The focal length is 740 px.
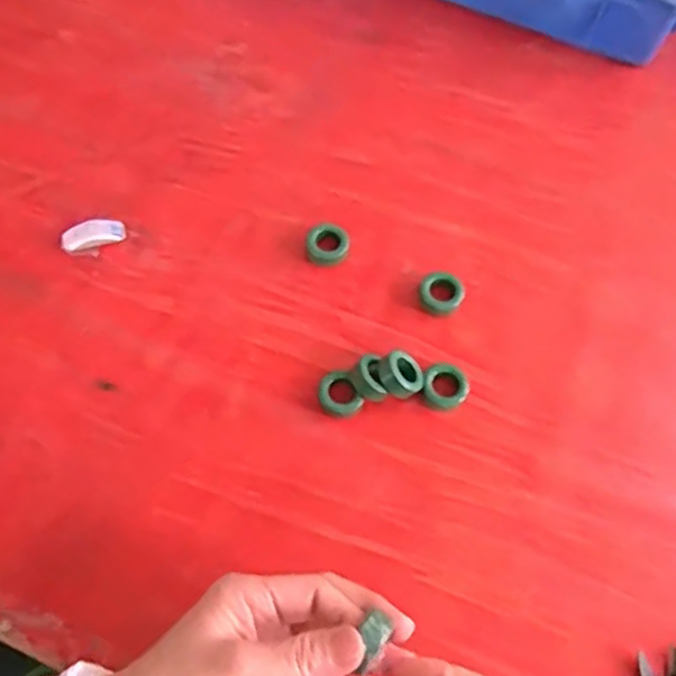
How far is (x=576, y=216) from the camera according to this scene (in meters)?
0.557

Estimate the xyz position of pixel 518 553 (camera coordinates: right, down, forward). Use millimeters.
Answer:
(110, 132, 451)

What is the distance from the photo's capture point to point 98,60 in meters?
0.633

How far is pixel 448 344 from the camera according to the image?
1.697ft

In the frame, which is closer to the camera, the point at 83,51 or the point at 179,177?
the point at 179,177

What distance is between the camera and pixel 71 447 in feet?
1.529

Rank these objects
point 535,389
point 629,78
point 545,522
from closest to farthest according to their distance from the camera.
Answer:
point 545,522
point 535,389
point 629,78

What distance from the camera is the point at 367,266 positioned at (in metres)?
0.541

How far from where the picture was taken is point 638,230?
55.2 cm

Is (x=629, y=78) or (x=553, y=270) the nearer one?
(x=553, y=270)

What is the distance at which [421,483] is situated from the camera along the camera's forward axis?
0.471 m

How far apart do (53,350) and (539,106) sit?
422 mm

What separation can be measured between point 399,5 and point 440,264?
0.277m

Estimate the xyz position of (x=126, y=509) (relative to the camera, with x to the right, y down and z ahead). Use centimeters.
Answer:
(-13.1, 10.6, 45.1)

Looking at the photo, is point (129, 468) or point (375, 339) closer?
point (129, 468)

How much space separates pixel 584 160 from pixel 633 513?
27.5cm

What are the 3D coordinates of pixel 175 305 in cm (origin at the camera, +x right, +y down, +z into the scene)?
(-11.5, -2.3, 52.0)

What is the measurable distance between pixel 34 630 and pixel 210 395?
0.175 meters

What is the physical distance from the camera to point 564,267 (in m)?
0.541

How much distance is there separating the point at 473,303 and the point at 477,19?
29.3 cm

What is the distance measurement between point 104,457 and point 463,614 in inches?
9.47

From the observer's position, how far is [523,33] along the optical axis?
660 millimetres

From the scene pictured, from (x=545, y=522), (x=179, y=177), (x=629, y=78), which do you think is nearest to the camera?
(x=545, y=522)
